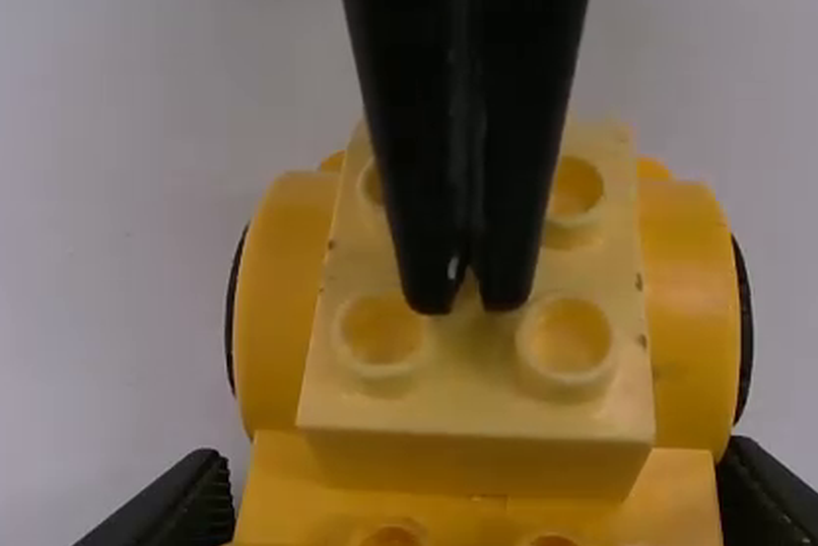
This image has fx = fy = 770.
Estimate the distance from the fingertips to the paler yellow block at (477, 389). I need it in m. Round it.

Roughly 0.03 meters.

